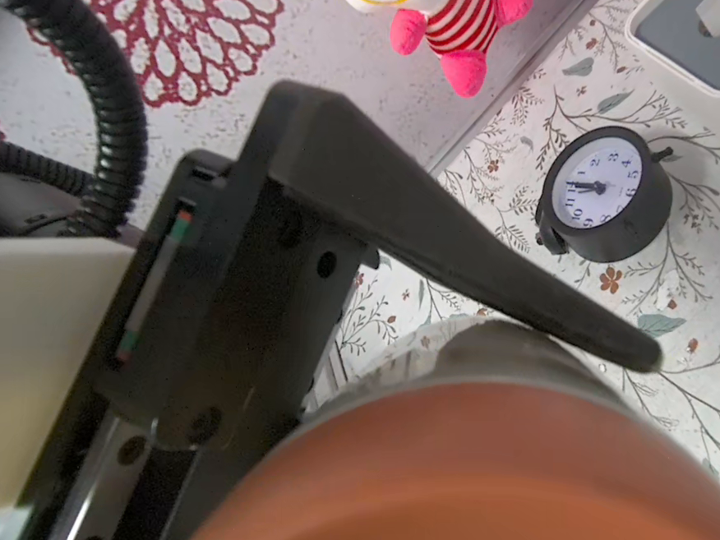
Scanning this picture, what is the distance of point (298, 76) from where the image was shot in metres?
0.59

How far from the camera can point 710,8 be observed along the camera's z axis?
1.002 feet

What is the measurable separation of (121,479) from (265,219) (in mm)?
58

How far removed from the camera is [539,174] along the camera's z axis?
46.7cm

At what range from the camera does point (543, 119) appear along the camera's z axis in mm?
490

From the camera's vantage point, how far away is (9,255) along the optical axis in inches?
3.86

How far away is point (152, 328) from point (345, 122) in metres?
0.05

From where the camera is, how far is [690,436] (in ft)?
0.96

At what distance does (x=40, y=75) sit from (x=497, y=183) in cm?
40.4

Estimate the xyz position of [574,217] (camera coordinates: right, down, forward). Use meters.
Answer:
(0.156, -0.036, 0.374)

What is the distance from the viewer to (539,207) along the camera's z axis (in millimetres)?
440

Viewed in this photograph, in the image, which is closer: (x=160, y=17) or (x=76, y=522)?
(x=76, y=522)

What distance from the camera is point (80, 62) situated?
0.403 feet

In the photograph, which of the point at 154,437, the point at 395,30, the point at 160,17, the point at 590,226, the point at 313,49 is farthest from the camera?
the point at 313,49

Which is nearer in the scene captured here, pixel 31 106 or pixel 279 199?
pixel 279 199

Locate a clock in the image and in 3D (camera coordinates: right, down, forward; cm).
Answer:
(604, 200), at (17.2, -4.5, 35.8)

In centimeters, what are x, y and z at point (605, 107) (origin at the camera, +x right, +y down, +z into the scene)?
(21.2, -13.1, 44.0)

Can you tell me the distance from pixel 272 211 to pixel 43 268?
0.04 metres
